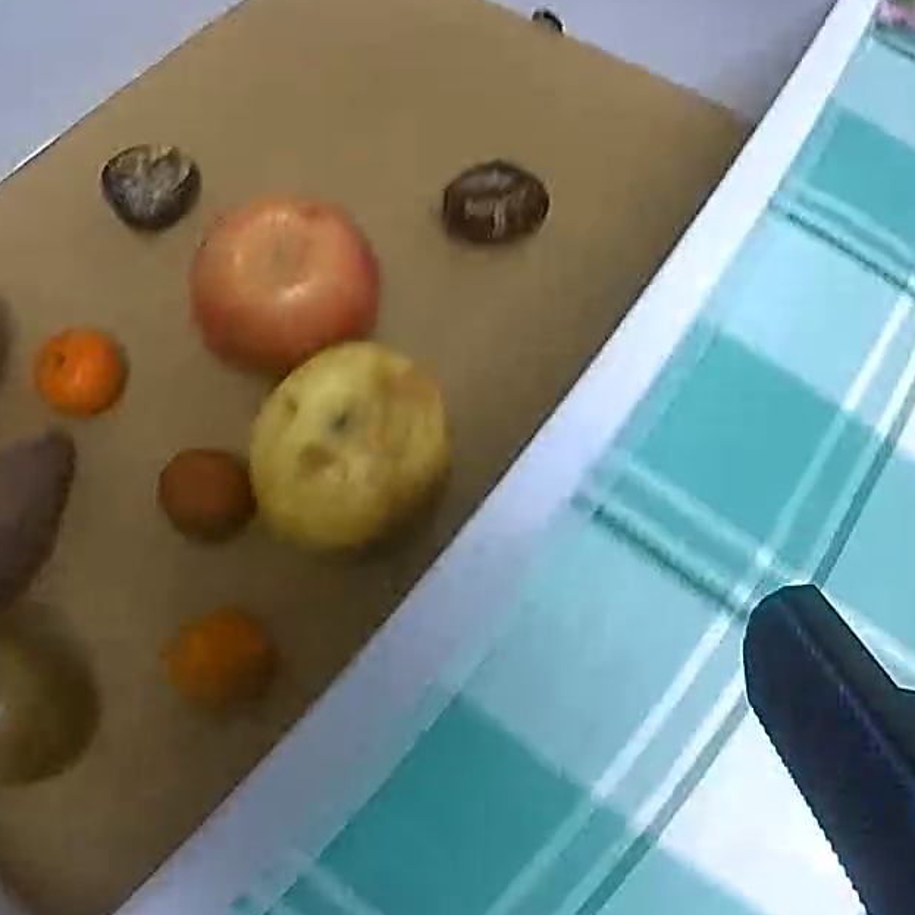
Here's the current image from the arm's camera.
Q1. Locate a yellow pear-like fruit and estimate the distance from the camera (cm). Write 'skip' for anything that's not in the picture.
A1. (345, 448), 26.2 centimetres

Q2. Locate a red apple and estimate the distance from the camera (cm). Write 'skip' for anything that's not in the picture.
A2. (284, 284), 30.0 centimetres

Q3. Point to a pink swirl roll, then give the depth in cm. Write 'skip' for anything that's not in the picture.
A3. skip

